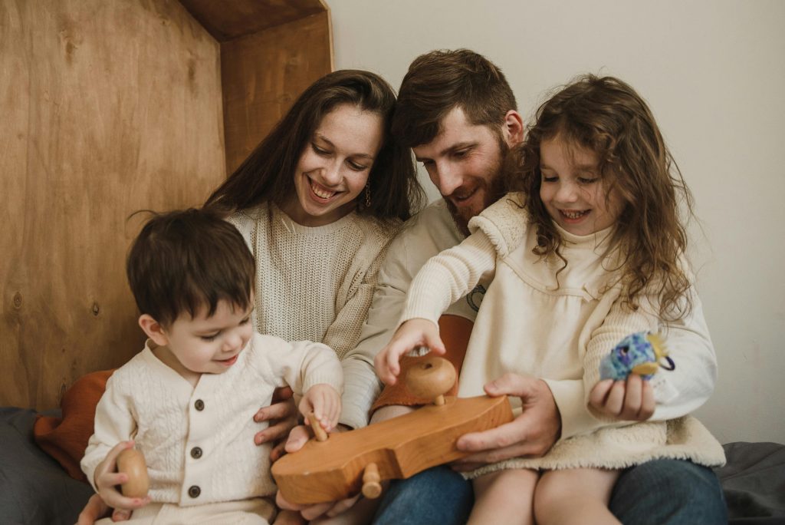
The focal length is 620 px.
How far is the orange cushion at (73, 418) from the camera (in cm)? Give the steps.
Endpoints: (103, 370), (75, 479)
True size: about 22.5 cm
Size in the image = sqrt((103 - 75)^2 + (479 - 370)^2) = 113 px
Depth = focal length * true size / size in the image = 620 * 22.5 / 113 = 123.5 cm
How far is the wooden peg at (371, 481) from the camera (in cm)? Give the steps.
Endpoints: (371, 462), (371, 499)
True size: about 4.7 cm
Size in the image = 499 - 462 = 37 px
Depth = focal length * true size / size in the image = 620 * 4.7 / 37 = 78.8 cm
